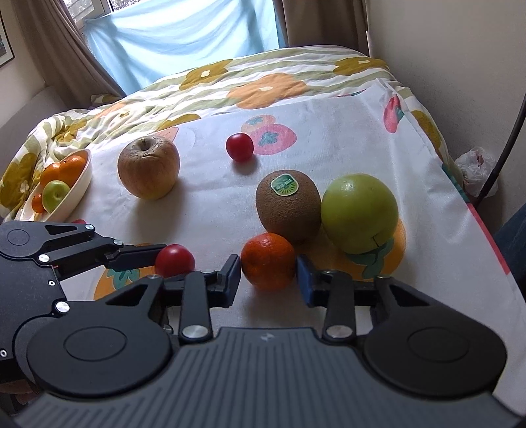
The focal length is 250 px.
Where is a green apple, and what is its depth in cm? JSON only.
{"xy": [359, 212], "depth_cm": 14.4}
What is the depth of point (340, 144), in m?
0.25
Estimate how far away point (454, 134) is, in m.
0.65
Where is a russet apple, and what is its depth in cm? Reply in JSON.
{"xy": [149, 167], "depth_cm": 21.9}
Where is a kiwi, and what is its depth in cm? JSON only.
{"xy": [288, 205], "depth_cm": 17.0}
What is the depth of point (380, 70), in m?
0.70
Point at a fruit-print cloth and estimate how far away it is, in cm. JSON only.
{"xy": [345, 138], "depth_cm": 25.9}
